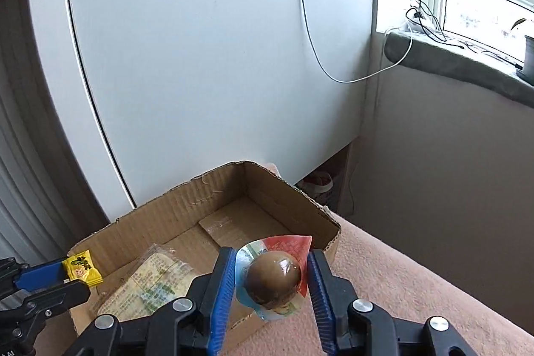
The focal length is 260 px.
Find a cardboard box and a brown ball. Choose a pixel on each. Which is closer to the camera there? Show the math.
Cardboard box: at (237, 203), depth ≈ 35.4 cm
Brown ball: at (275, 274), depth ≈ 10.7 cm
Comparison: 10.7 < 35.4
Closer to the camera: brown ball
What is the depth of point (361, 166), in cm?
79.0
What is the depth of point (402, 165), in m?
0.67
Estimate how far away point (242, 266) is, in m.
0.12
